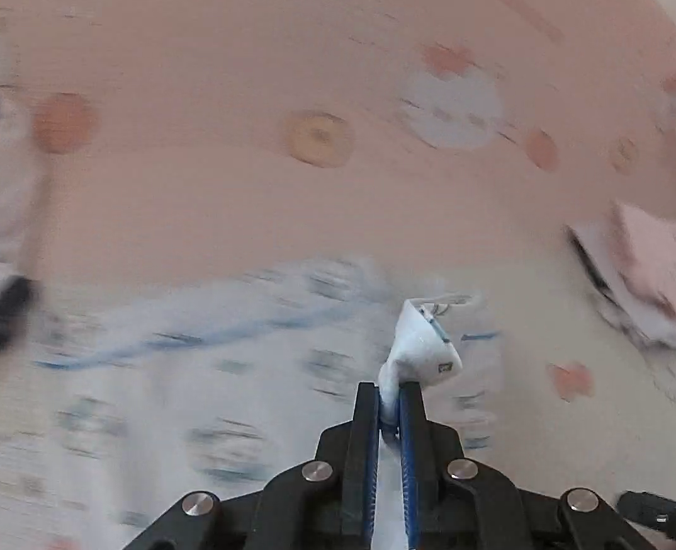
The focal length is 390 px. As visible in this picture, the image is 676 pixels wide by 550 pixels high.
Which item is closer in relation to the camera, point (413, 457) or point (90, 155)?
point (413, 457)

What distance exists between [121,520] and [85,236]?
0.733 feet

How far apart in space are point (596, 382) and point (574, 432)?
6.9cm

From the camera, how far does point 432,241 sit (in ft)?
1.197

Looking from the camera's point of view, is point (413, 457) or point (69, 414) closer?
point (413, 457)

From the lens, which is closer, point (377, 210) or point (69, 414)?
point (69, 414)

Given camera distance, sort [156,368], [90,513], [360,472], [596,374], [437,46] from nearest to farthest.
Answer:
[360,472]
[90,513]
[156,368]
[596,374]
[437,46]

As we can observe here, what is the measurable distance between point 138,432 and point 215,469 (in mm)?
53

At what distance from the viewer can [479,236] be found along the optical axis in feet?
1.278

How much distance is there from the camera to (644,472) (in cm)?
23.5

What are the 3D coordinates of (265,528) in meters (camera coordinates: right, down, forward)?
(-0.015, 0.048, 0.061)

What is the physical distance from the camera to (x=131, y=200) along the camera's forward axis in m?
0.309

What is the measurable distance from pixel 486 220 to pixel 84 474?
0.440 metres

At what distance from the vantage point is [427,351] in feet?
0.387

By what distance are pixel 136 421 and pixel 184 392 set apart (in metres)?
0.038

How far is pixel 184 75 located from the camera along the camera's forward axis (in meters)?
0.345

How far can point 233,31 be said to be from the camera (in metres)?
0.339

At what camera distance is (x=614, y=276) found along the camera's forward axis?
0.367 meters

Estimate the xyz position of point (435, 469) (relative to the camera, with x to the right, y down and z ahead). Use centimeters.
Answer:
(2.2, 4.6, 8.1)

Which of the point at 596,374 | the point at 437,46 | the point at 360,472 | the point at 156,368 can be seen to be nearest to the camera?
the point at 360,472

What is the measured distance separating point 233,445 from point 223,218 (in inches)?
7.43

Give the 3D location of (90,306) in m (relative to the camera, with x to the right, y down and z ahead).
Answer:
(-0.185, 0.020, 0.245)

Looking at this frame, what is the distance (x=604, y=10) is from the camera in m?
0.409
